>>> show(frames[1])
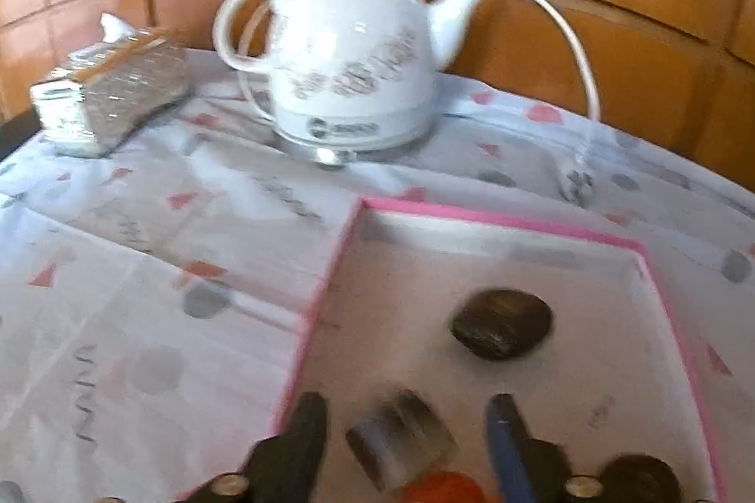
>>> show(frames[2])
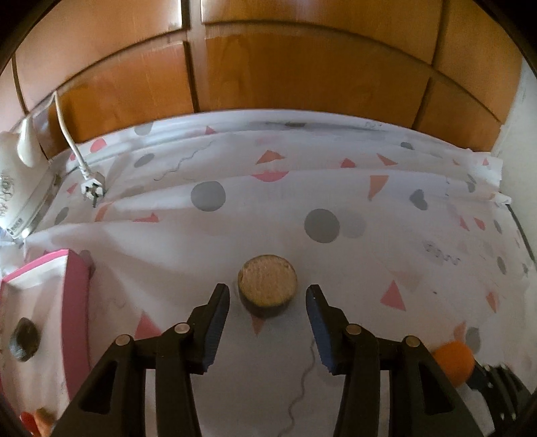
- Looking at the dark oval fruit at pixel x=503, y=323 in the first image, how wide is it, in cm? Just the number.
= 3.9
